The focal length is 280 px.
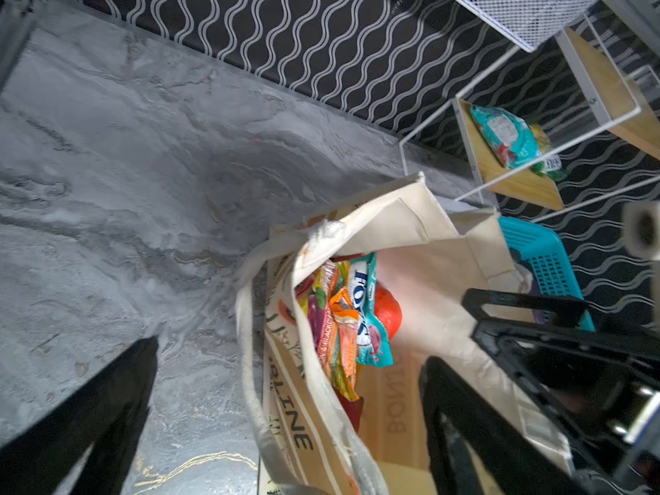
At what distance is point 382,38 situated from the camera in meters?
0.54

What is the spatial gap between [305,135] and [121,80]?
1.186 feet

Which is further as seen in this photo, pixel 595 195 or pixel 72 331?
pixel 595 195

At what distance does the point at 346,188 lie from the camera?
2.024ft

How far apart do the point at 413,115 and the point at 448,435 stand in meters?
0.76

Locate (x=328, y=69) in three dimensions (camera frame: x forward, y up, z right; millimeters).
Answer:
(590, 365, -5)

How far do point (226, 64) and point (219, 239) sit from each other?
0.39 metres

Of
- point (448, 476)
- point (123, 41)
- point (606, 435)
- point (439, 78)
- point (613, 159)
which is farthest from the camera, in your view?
point (613, 159)

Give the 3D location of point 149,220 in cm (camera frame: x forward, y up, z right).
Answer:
(39.0, 3.9, -27.7)

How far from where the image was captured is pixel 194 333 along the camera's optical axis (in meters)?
0.37

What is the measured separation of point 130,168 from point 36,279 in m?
0.19

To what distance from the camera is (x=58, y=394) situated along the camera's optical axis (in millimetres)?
279

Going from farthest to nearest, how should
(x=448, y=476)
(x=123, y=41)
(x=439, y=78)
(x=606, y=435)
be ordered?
1. (x=439, y=78)
2. (x=123, y=41)
3. (x=606, y=435)
4. (x=448, y=476)

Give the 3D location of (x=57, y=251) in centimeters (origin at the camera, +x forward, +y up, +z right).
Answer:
(32.0, -0.5, -35.6)

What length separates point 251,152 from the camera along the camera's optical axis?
1.717 ft

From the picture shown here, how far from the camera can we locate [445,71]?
2.030 feet

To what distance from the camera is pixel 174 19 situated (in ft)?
1.56

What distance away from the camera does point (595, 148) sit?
2.514 ft

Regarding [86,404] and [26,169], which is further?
[26,169]

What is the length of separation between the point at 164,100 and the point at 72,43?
177 millimetres

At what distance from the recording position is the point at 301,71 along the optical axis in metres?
0.59

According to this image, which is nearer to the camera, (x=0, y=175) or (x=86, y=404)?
(x=86, y=404)

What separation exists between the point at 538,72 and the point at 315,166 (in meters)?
0.54
